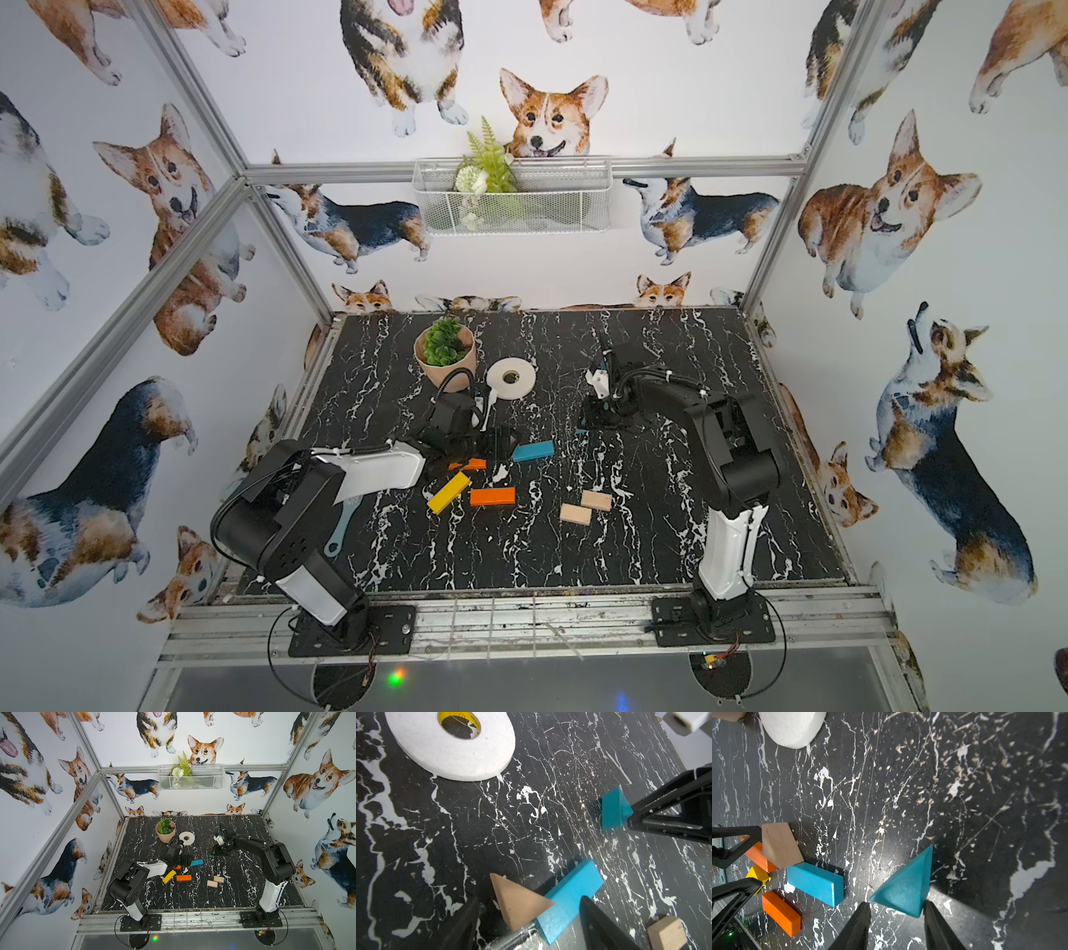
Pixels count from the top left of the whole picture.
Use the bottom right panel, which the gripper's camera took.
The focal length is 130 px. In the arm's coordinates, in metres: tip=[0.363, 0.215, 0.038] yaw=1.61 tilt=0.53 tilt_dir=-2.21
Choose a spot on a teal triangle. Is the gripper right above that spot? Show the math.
Teal triangle: pixel (905, 887)
Going straight down, the gripper lands at: (910, 888)
Gap right in the image ≈ 0.008 m (as if seen from straight overhead; perspective puts the point's pixel left of the landing spot)
Gap up in the image ≈ 0.020 m
Image right, in the arm's axes = (cos(yaw), sin(yaw)) = (cos(1.61), sin(1.61)) = (-0.039, 0.999)
Image up, in the arm's axes = (-sin(yaw), cos(yaw)) = (-0.999, -0.039)
Move = gap right × image right + gap up × image up = 0.008 × (-0.039, 0.999) + 0.020 × (-0.999, -0.039) = (-0.020, 0.007) m
Goal = tip + move = (0.363, 0.215) + (-0.020, 0.007) = (0.343, 0.222) m
Length of the move = √((-0.020)² + 0.007²) = 0.021 m
Lined up (within 0.02 m)? 0.021 ≥ 0.02, so no
